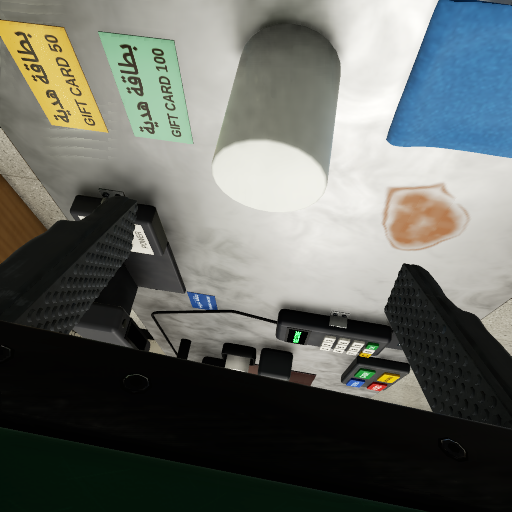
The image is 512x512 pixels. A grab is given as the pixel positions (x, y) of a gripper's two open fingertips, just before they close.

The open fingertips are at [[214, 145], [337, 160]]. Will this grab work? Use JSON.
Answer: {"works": true}

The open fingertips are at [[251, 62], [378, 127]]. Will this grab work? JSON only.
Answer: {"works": false, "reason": "slips"}

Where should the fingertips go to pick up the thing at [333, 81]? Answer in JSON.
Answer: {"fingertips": [[212, 133], [337, 158]]}

